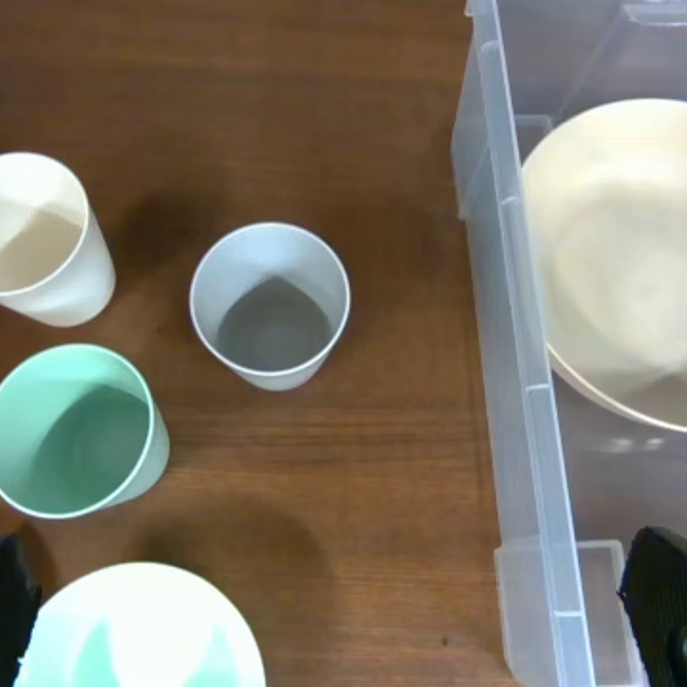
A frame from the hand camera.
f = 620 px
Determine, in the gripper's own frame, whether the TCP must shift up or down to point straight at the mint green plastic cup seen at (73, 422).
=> down
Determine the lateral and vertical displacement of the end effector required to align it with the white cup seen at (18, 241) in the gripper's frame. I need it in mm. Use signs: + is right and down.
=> -183, 30
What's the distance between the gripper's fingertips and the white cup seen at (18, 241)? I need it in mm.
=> 330
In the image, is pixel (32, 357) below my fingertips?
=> no
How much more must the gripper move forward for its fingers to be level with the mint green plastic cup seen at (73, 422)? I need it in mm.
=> 219
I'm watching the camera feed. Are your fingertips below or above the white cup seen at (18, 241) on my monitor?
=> below
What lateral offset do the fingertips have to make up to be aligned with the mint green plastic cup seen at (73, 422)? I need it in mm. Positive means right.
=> -146
